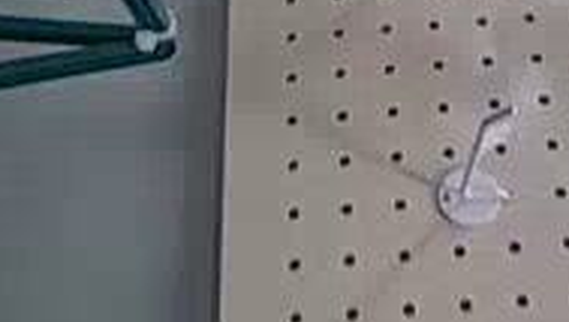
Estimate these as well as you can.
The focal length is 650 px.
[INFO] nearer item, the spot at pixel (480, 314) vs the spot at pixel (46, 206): the spot at pixel (480, 314)
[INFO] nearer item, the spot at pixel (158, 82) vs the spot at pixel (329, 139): the spot at pixel (329, 139)
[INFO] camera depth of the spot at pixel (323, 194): 35.9 centimeters
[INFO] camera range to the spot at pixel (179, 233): 39.8 centimeters
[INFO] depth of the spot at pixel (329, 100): 38.5 centimeters
